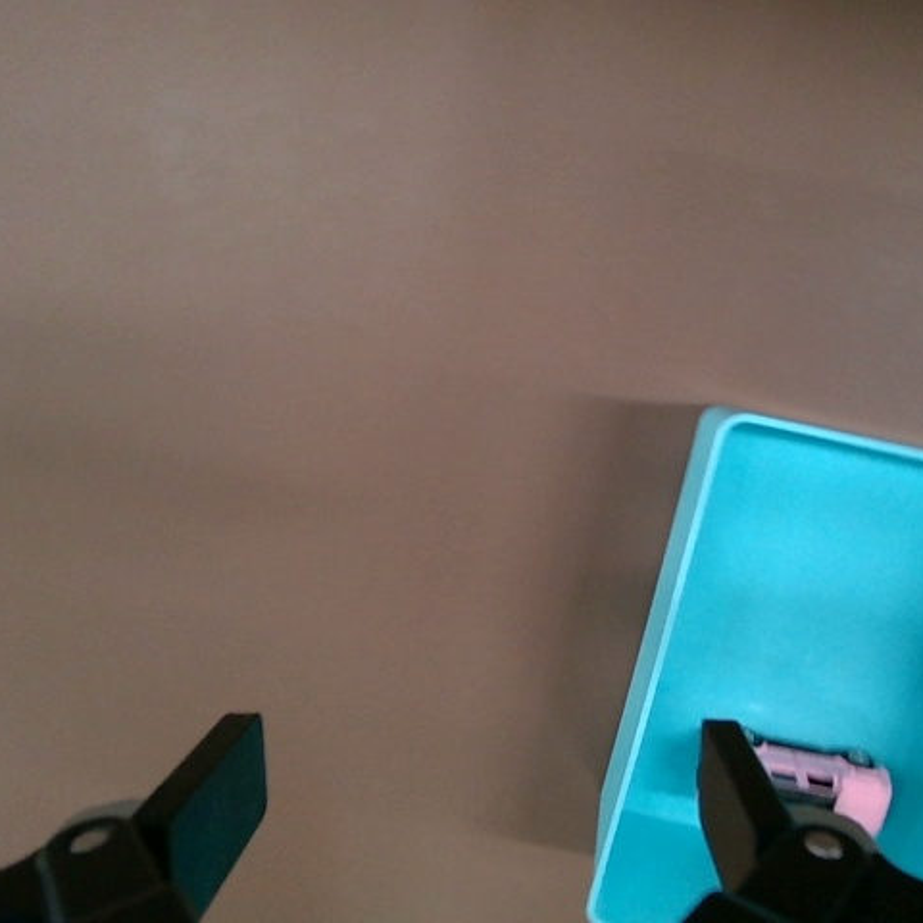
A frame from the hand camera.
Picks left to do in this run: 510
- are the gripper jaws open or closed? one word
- Open
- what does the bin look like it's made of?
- Probably plastic
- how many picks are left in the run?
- There are 510 picks left.
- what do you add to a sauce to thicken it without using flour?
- A cornstarch slurry
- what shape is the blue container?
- It's rectangular with rounded corners.
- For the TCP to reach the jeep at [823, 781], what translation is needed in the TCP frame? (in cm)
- right by 20.2 cm; down by 18.4 cm; forward by 30.0 cm
